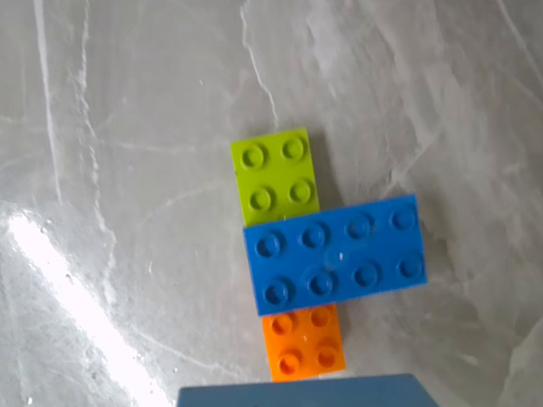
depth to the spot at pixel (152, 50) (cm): 17.8
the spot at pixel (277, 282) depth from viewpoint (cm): 13.7
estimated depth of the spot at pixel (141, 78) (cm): 17.8
